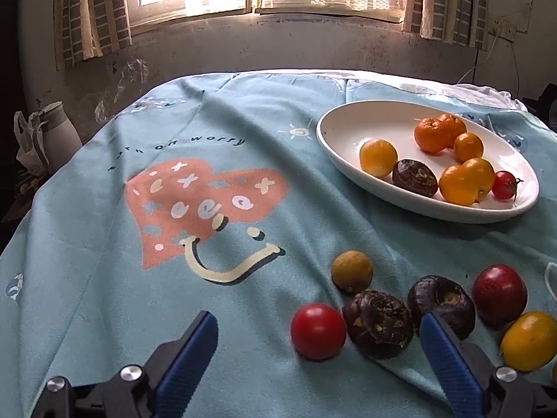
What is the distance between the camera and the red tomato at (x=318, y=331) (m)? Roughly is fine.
I'd say 0.15m.
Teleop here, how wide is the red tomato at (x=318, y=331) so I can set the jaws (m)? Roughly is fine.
Roughly 0.03m.
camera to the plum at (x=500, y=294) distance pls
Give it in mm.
I'd estimate 159mm.
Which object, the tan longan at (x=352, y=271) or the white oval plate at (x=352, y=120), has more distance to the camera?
I think the white oval plate.
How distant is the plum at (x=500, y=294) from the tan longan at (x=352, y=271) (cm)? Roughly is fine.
It comes to 10cm.
